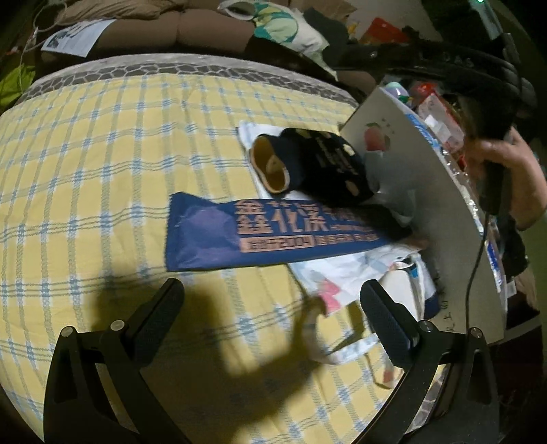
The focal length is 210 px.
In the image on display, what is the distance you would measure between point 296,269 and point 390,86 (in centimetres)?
68.9

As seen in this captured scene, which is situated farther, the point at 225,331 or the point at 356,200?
the point at 356,200

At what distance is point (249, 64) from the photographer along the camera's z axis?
1.147 feet

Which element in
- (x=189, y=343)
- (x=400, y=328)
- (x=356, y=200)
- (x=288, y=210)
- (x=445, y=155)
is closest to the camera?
(x=400, y=328)

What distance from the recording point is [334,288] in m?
0.16

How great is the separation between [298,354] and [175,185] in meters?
0.16

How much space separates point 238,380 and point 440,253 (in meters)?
0.26

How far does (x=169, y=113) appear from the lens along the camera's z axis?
0.19 meters

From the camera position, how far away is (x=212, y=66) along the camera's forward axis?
0.954 feet

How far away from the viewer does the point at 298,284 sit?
0.16 metres

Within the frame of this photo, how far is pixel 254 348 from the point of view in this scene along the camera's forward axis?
0.395ft

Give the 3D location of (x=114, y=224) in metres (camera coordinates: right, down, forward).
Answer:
(-0.111, 0.003, 0.119)

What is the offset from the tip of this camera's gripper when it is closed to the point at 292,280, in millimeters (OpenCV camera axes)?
(16, 11, 28)

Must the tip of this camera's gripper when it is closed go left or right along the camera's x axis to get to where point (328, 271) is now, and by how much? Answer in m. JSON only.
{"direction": "right", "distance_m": 0.048}

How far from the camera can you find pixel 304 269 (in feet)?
0.54

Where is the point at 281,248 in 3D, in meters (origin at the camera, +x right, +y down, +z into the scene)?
(0.007, 0.020, 0.153)

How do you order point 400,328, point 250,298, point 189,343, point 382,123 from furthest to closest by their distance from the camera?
point 382,123 → point 250,298 → point 189,343 → point 400,328

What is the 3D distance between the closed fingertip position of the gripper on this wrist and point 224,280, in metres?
0.03

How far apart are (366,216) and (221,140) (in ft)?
0.58

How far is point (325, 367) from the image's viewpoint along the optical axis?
0.13 m

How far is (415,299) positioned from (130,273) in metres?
0.26

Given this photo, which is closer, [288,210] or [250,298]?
[250,298]

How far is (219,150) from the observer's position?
0.20 m

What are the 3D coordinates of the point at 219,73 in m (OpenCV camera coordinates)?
(-0.087, -0.246, 0.283)

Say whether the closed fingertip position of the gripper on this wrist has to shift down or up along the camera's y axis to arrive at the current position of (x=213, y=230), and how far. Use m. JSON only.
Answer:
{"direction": "up", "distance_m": 0.029}

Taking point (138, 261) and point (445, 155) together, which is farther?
point (445, 155)

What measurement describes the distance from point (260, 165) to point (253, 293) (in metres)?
0.12
